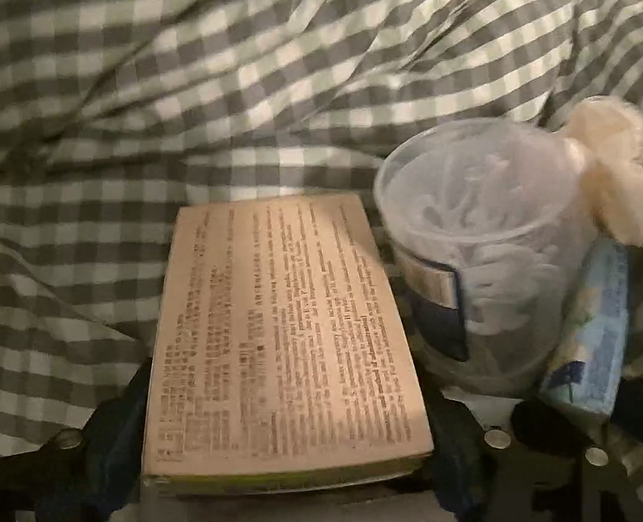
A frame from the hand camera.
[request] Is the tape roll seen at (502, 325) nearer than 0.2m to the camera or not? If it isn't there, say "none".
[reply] none
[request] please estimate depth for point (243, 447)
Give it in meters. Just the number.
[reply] 0.078
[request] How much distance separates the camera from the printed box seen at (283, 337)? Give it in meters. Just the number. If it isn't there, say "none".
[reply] 0.100
